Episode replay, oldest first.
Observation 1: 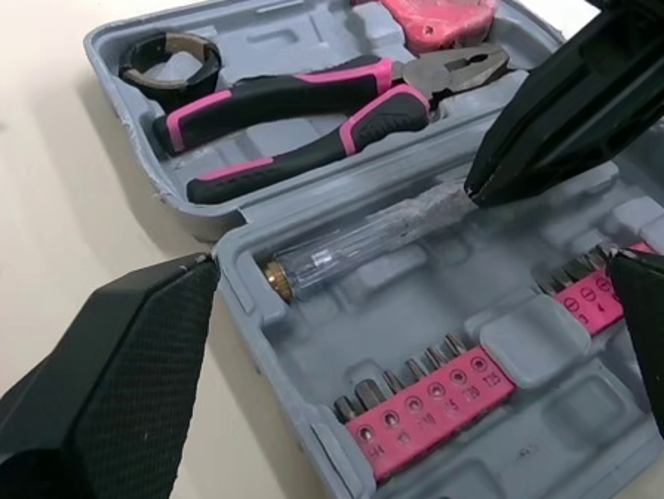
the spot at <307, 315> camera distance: 171 mm
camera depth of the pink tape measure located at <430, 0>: 263 mm
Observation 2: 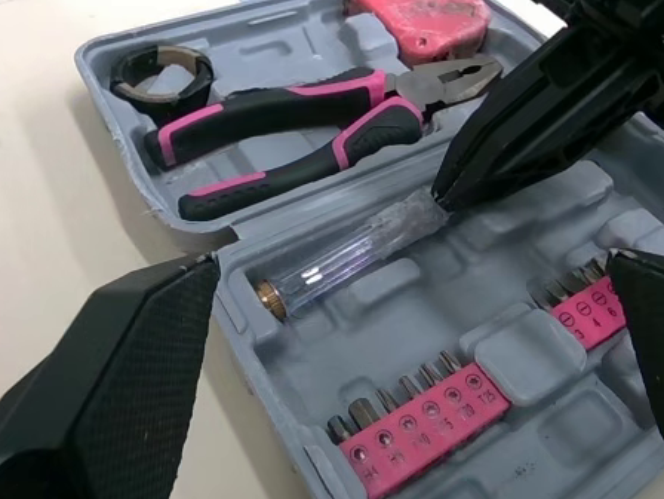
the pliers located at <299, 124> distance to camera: 227 mm
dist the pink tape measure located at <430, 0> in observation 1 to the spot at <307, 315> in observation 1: 172 mm
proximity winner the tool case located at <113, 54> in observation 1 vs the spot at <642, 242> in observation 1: the spot at <642, 242> in observation 1
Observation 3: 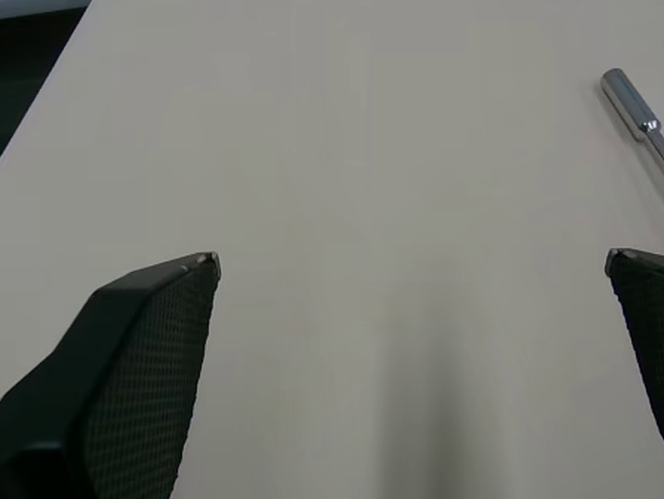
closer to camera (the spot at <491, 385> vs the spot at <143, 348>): the spot at <143, 348>
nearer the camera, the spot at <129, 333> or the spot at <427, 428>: the spot at <129, 333>
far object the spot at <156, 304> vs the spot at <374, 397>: the spot at <374, 397>
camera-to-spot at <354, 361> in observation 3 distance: 164 mm
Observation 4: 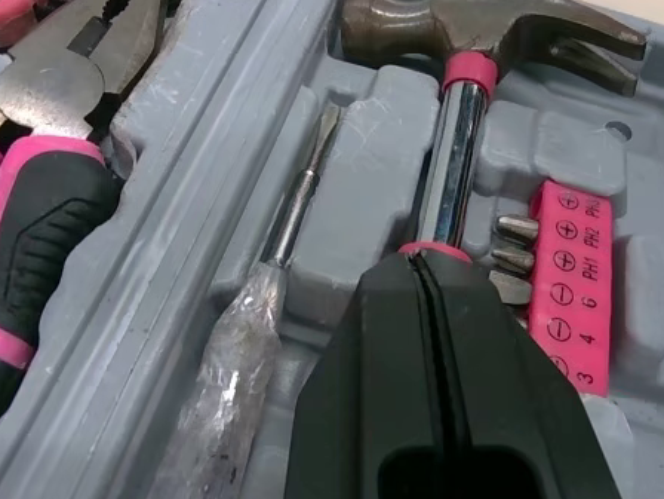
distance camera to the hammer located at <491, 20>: 136 mm
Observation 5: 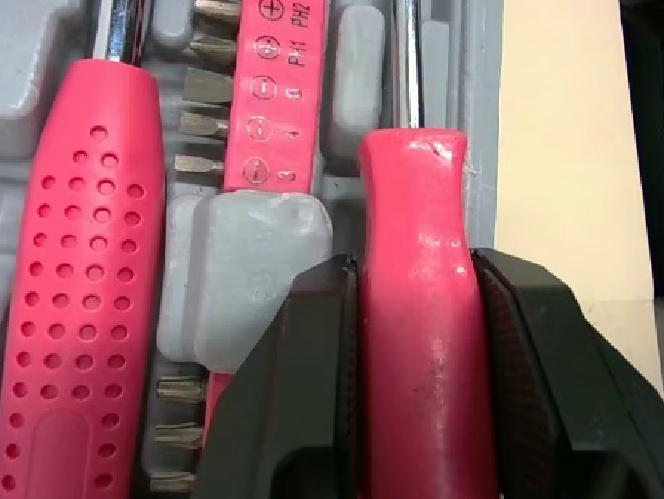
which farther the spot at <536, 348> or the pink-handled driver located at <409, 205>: the pink-handled driver located at <409, 205>
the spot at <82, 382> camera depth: 95 mm
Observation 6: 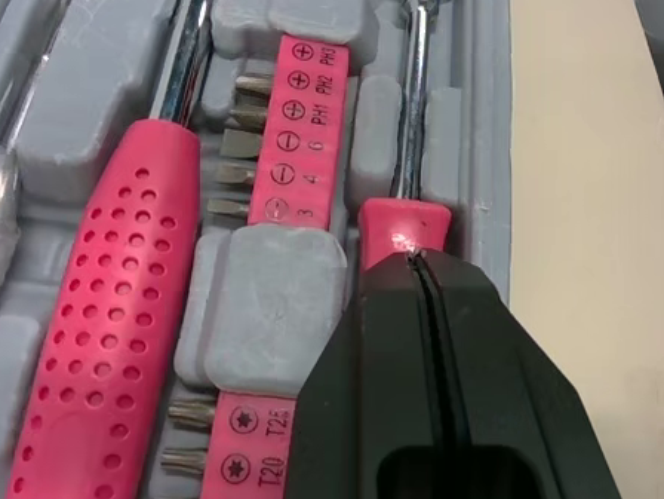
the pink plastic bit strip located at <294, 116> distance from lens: 116 mm
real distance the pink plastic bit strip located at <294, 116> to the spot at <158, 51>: 33 mm
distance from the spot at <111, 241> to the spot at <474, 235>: 66 mm
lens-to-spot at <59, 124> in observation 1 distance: 229 mm
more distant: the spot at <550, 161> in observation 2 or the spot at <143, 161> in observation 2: the spot at <143, 161> in observation 2
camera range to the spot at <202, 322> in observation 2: 96 mm
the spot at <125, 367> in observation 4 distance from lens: 90 mm
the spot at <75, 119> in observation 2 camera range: 235 mm
